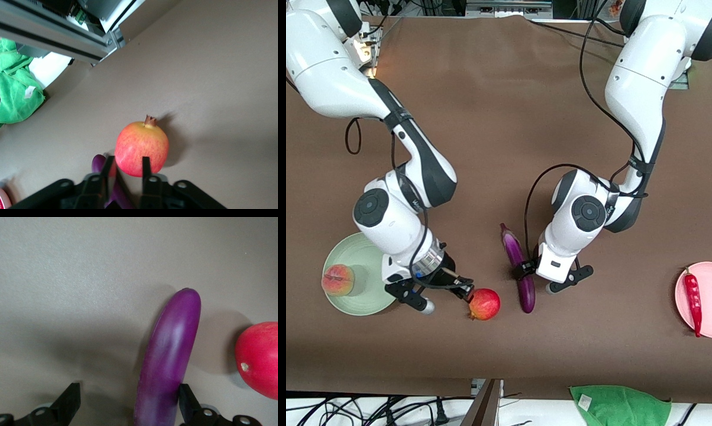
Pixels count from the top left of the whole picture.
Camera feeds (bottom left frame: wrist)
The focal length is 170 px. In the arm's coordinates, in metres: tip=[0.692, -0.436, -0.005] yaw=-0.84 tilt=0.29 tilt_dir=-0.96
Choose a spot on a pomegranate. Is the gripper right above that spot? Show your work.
Pomegranate: at (260, 358)
Spot straight below the gripper: (129, 387)
Gap right in the image ~ 0.109 m
Gap up in the image ~ 0.031 m
Image right, in the arm's axes = (cos(yaw), sin(yaw)) = (cos(-0.84), sin(-0.84)) = (0.667, -0.745)
Image up, in the arm's axes = (-sin(yaw), cos(yaw)) = (0.745, 0.667)
Move = gap right * image right + gap up * image up = 0.109 * (0.667, -0.745) + 0.031 * (0.745, 0.667) = (0.096, -0.061) m
New position = tip + move = (0.692, -0.436) + (0.096, -0.061) = (0.788, -0.497) m
Distance to move = sqrt(0.096**2 + (-0.061)**2) = 0.114 m
Lined up (within 0.02 m)? 0.114 >= 0.02, so no
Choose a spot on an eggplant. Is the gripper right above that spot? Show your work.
Eggplant: at (174, 347)
Spot straight below the gripper: (129, 387)
Gap right in the image ~ 0.031 m
Gap up in the image ~ 0.045 m
Image right, in the arm's axes = (cos(yaw), sin(yaw)) = (cos(-0.84), sin(-0.84)) = (0.667, -0.745)
Image up, in the arm's axes = (-sin(yaw), cos(yaw)) = (0.745, 0.667)
Move = gap right * image right + gap up * image up = 0.031 * (0.667, -0.745) + 0.045 * (0.745, 0.667) = (0.054, 0.007) m
New position = tip + move = (0.692, -0.436) + (0.054, 0.007) = (0.746, -0.429) m
Distance to move = sqrt(0.054**2 + 0.007**2) = 0.054 m
Lined up (within 0.02 m)? 0.054 >= 0.02, so no
